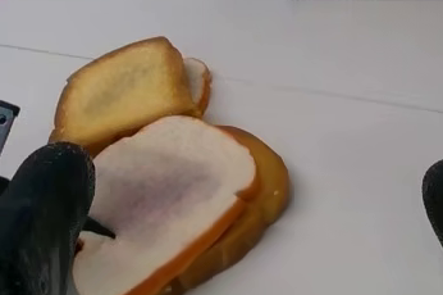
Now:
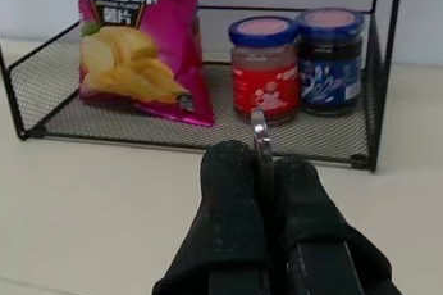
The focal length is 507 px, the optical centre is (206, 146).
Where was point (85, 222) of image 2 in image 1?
[362, 53]
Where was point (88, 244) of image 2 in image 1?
[370, 68]
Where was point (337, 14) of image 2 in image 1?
out of view
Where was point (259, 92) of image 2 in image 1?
out of view
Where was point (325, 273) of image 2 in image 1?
on the gripper
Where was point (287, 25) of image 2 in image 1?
out of view
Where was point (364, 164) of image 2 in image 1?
out of view
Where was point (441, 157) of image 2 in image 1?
out of view
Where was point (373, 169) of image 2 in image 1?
out of view
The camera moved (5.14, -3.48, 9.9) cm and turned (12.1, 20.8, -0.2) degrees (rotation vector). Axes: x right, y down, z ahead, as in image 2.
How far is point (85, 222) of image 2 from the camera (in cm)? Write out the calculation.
Same point in image 1: (362, 53)
Lens distortion: small
Corrected for the turn = (362, 53) rotated by (-12.1, -20.8, 0.2) degrees = (172, 164)
Parallax in x = 172 − 85 = 87 px
Pixels from centre = 172 − 206 = -34 px
Depth = (focal length × move right − pixels from centre × move ahead) / parallax = (507 × 5.14 − (-34) × 9.9) / 87 = (2605.98 − (-336.6)) / 87 = 2942.58 / 87 = 33.8 cm
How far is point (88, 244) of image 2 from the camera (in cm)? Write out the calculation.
Same point in image 1: (370, 68)
Lens distortion: small
Corrected for the turn = (370, 68) rotated by (-12.1, -20.8, 0.2) degrees = (179, 178)
Parallax in x = 179 − 88 = 91 px
Pixels from centre = 179 − 206 = -27 px
Depth = (focal length × move right − pixels from centre × move ahead) / parallax = (507 × 5.14 − (-27) × 9.9) / 91 = (2605.98 − (-267.3)) / 91 = 2873.28 / 91 = 31.6 cm
